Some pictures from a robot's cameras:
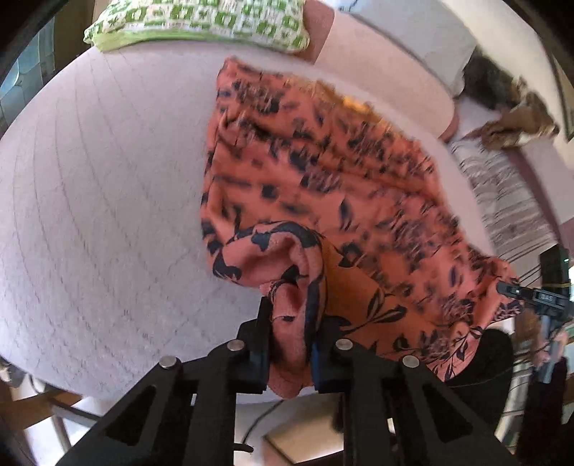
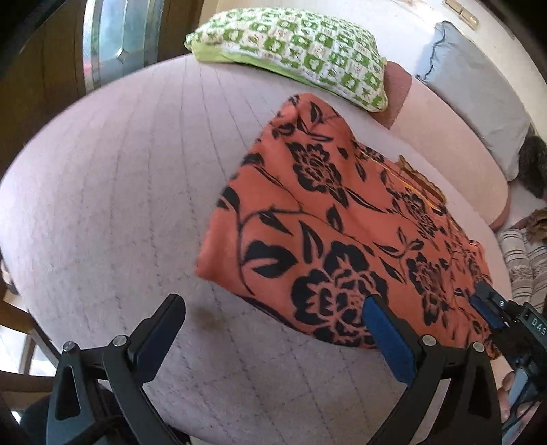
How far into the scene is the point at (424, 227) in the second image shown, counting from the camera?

around 8.9 inches

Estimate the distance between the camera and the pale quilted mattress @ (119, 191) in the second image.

around 5.6 inches

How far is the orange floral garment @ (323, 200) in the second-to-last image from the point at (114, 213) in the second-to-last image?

around 7.5 inches

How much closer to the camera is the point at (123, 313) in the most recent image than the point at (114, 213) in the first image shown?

1.3 inches

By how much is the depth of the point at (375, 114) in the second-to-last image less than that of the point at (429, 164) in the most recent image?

4.6 inches

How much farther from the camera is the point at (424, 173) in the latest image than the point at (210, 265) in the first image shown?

9.6 inches

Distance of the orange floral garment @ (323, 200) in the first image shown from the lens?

around 8.3 inches

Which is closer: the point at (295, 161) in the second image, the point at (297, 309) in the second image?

the point at (297, 309) in the second image

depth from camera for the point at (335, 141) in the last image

around 8.1 inches

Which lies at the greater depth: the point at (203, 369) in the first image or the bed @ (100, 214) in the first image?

the bed @ (100, 214) in the first image

